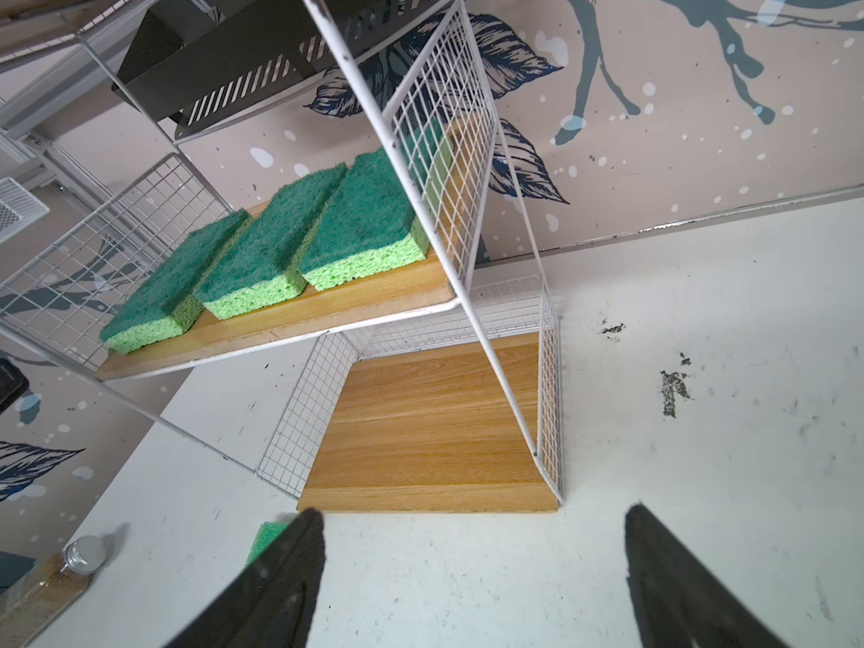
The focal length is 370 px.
The bottom board located at (x=422, y=446): still ahead of the fingertips after they advance 0.1 m in the direction they face? Return a boolean. True
Measure how far the green sponge located at (x=160, y=311) is from the gripper's fingertips. [metres] Reply in plain English. I'd put it at 0.251 m.
Lateral shift needed to align the end effector with the bottom board located at (x=422, y=446)? [metres] Reply in plain English. Roughly 0.053 m to the left for the bottom board located at (x=422, y=446).
